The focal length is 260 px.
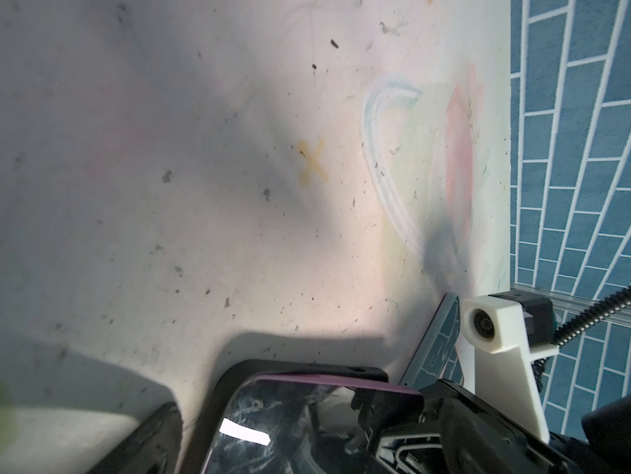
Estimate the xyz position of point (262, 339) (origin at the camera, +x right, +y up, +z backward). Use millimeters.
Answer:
(-24, -44, -117)

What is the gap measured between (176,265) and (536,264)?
2.835ft

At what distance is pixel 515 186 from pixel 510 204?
0.041 metres

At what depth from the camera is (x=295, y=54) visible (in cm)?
11.1

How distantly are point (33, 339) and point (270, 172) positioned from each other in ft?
0.277

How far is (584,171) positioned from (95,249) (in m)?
0.639

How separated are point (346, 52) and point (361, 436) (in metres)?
0.195

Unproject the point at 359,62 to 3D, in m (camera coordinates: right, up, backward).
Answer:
(0.022, 0.081, -0.142)

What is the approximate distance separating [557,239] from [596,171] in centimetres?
19.8

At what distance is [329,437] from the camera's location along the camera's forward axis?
0.139 metres

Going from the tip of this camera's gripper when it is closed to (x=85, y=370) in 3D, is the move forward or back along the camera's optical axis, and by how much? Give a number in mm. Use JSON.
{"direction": "back", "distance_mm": 19}

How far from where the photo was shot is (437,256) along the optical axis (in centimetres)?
27.2

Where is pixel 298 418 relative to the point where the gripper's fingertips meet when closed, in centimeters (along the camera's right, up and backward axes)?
(-0.5, -2.3, -3.1)

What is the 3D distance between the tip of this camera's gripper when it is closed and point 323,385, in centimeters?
4.1

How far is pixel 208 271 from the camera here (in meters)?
0.094

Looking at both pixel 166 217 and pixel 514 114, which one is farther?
pixel 514 114

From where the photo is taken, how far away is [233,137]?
0.096 meters

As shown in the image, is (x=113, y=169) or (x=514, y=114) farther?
(x=514, y=114)

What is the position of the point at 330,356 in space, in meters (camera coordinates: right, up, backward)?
(0.009, -0.069, -0.157)

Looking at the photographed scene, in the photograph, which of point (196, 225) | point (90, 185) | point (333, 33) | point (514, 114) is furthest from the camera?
point (514, 114)

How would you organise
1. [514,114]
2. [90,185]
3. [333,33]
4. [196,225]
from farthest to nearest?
[514,114], [333,33], [196,225], [90,185]

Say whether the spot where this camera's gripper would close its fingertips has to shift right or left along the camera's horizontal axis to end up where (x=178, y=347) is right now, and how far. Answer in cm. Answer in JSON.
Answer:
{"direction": "left", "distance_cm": 4.5}

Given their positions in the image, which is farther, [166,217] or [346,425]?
[346,425]

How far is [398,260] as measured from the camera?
8.16 inches

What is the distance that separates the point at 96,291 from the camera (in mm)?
71

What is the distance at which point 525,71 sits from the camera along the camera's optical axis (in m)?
0.390

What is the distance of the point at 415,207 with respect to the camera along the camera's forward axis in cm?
21.6
